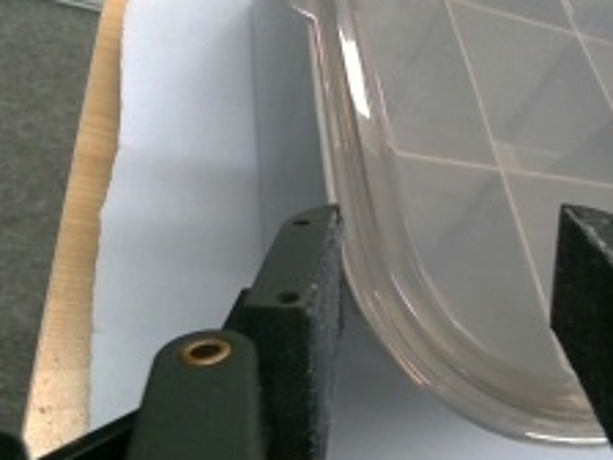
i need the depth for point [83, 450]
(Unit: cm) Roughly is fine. 7 centimetres
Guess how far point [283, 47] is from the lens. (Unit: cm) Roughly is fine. 18 centimetres
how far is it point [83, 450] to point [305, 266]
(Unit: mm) 35 millimetres
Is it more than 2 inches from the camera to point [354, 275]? Yes
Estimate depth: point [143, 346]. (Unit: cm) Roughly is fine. 17 centimetres
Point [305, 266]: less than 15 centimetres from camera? Yes
